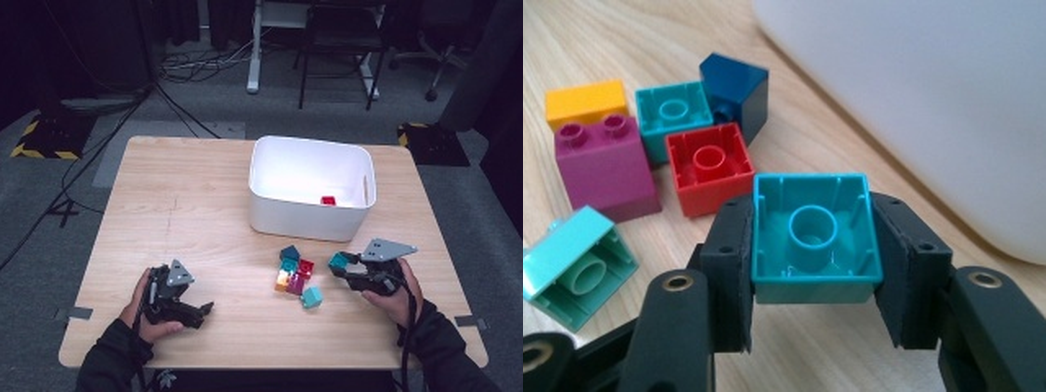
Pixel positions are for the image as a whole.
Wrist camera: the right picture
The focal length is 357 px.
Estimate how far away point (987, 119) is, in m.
0.118
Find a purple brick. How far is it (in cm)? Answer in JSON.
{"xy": [605, 169], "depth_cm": 13.8}
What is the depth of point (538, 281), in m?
0.102
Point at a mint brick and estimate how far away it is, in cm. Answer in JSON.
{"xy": [569, 266], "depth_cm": 11.3}
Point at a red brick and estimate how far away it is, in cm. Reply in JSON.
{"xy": [708, 165], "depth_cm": 15.4}
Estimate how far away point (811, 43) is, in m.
0.187
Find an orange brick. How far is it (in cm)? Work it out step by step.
Pixel: (587, 102)
Endpoints: (546, 110), (625, 97)
Span in the image = √((625 − 546)² + (110 − 97)²) = 80 px
True span ≈ 3.2 cm
Depth = focal length × true span ÷ span in the image = 357 × 3.2 ÷ 80 = 14.3 cm
